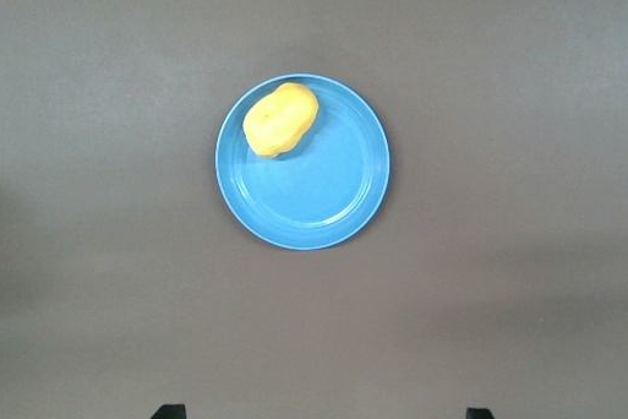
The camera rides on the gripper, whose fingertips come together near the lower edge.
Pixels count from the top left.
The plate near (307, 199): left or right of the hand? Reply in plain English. Aligning the TCP with the plate near (307, 199) requires a shift to the left.
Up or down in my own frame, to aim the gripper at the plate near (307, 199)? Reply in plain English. To aim directly at the plate near (307, 199), the end effector must shift, in its own frame, up.
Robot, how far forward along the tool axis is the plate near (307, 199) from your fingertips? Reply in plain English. The fingertips would draw even with the plate near (307, 199) after a forward move of 16.3 inches.
